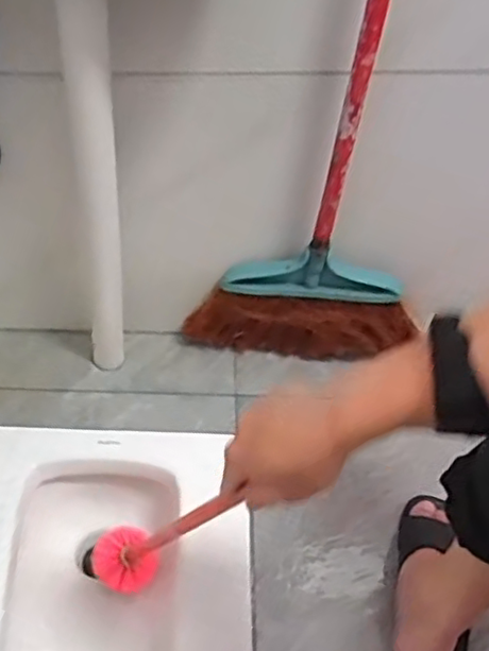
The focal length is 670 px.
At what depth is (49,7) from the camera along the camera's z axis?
0.73 metres

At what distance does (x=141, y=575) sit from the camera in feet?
2.91

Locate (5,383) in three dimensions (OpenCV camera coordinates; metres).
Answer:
(-0.373, 0.090, 1.003)

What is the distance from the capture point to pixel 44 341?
42.18 inches

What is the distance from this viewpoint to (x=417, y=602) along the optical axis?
74.0 cm

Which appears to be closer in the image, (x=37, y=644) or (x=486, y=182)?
(x=37, y=644)

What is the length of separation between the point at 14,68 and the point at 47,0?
105 mm

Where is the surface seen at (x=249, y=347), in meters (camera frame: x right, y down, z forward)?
(0.001, 0.045, 1.089)

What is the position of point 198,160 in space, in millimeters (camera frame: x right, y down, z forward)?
(-67, -190, 906)

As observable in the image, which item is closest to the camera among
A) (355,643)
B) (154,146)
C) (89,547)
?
(355,643)

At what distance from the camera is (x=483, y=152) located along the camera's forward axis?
0.96m

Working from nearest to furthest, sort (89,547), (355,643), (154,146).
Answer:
(355,643)
(154,146)
(89,547)

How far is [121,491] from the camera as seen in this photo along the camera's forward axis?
1.01 meters

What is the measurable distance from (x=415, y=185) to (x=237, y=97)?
0.920 ft

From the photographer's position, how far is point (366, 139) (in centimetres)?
94.8

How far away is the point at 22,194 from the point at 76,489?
1.397 feet

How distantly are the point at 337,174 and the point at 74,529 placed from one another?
0.61 meters

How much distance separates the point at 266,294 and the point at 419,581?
0.46 meters

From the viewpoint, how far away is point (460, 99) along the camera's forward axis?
909 mm

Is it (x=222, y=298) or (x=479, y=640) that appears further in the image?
(x=222, y=298)

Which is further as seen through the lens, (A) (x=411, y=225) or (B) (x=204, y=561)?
(A) (x=411, y=225)

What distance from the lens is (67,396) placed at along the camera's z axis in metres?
1.00

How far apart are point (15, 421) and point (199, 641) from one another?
1.407ft
